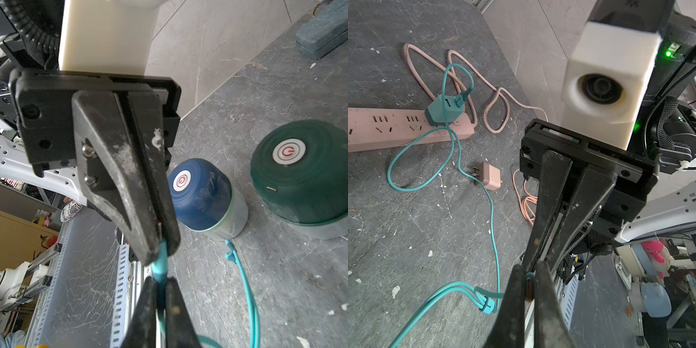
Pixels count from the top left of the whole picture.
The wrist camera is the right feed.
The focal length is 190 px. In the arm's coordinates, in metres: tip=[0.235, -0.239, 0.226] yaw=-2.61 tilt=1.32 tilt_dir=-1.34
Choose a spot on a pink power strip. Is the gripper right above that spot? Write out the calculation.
Pink power strip: at (372, 132)
Going straight down, the gripper lands at: (375, 314)
Error right in the image ≈ -0.090 m
Error up in the image ≈ 0.162 m
Image right, in the arm's axes = (cos(yaw), sin(yaw)) = (cos(-2.61), sin(-2.61)) = (-0.862, -0.507)
Image up, in the arm's axes = (-sin(yaw), cos(yaw)) = (0.507, -0.862)
Move = error right × image right + error up × image up = -0.090 × (-0.862, -0.507) + 0.162 × (0.507, -0.862) = (0.160, -0.094) m
Target = tip + move = (0.235, -0.239) + (0.160, -0.094) = (0.395, -0.333) m
Distance to move = √(0.160² + (-0.094)²) = 0.186 m
Lined up (within 0.02 m)? 0.186 ≥ 0.02, so no
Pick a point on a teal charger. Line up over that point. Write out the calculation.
Teal charger: at (444, 111)
Going straight down, the gripper lands at: (375, 314)
Error right in the image ≈ -0.036 m (measured parallel to the ground, though from here the point appears right of the landing spot)
Error up in the image ≈ 0.222 m
Image right, in the arm's axes = (cos(yaw), sin(yaw)) = (cos(-2.61), sin(-2.61)) = (-0.862, -0.507)
Image up, in the arm's axes = (-sin(yaw), cos(yaw)) = (0.507, -0.862)
Move = error right × image right + error up × image up = -0.036 × (-0.862, -0.507) + 0.222 × (0.507, -0.862) = (0.144, -0.173) m
Target = tip + move = (0.235, -0.239) + (0.144, -0.173) = (0.379, -0.412) m
Distance to move = √(0.144² + (-0.173)²) = 0.225 m
Already lined up (within 0.02 m)? 0.225 ≥ 0.02, so no
